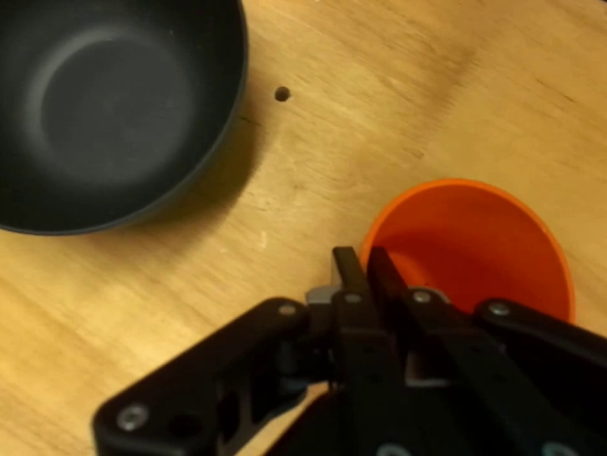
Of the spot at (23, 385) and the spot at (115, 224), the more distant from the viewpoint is the spot at (23, 385).
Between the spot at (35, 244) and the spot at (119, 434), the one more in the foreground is the spot at (119, 434).
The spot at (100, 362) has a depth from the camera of 262 millimeters.
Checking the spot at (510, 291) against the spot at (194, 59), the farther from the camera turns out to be the spot at (194, 59).
